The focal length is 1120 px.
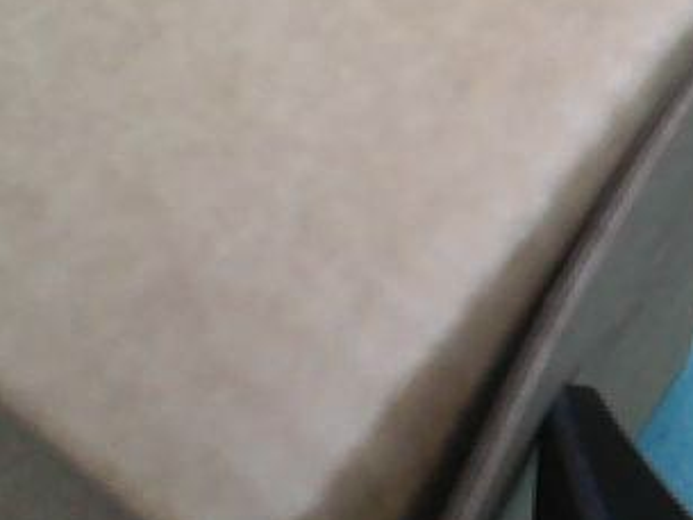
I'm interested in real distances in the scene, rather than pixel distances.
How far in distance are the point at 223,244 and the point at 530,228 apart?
2.2 cm

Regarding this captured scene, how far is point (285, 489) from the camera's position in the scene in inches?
2.87

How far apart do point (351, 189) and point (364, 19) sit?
0.049 ft

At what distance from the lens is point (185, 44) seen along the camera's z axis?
3.40 inches

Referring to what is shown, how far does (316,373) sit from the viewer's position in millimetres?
76

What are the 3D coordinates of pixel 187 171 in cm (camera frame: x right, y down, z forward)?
(-1.1, -0.6, 8.2)

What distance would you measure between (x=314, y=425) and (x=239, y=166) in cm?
2.0

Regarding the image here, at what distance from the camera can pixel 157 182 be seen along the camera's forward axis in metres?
0.08

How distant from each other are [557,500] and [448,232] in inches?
1.30

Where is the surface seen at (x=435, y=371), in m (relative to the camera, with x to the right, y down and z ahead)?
(0.006, 0.008, 0.078)

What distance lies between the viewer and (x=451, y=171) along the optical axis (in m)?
0.08

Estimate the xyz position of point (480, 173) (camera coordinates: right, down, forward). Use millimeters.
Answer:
(10, -6, 81)

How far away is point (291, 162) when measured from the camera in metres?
0.08

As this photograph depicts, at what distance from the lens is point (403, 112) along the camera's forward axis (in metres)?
0.08

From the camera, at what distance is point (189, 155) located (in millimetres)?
82

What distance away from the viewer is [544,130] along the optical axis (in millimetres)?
82
